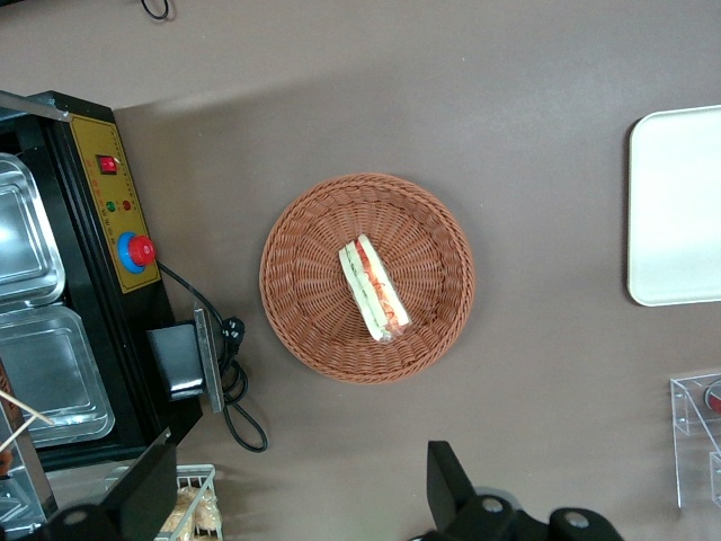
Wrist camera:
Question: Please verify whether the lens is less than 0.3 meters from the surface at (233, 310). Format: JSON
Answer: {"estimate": false}

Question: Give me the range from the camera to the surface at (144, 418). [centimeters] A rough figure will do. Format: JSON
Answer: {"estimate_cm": 58}

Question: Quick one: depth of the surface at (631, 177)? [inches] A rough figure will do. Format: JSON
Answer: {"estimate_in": 23}

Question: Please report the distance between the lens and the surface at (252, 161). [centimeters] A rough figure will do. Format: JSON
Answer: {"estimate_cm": 62}

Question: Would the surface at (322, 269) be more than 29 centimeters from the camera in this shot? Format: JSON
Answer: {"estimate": true}

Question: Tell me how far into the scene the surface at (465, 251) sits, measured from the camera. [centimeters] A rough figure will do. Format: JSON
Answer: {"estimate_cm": 57}

